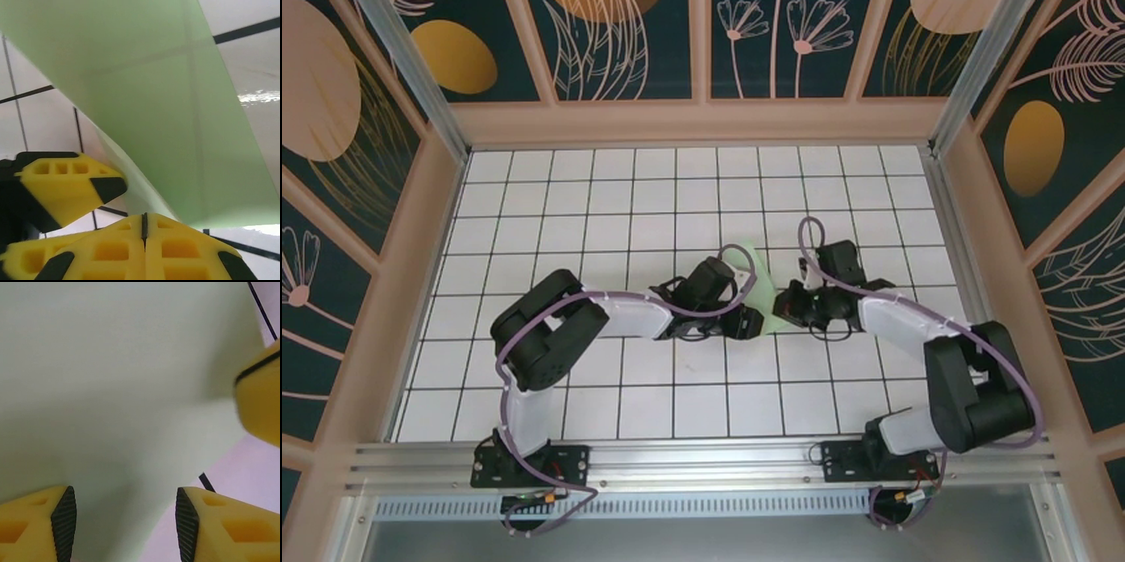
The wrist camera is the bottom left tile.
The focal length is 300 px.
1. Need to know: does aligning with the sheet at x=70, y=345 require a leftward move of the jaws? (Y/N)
Y
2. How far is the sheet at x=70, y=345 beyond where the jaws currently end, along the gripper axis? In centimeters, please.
3
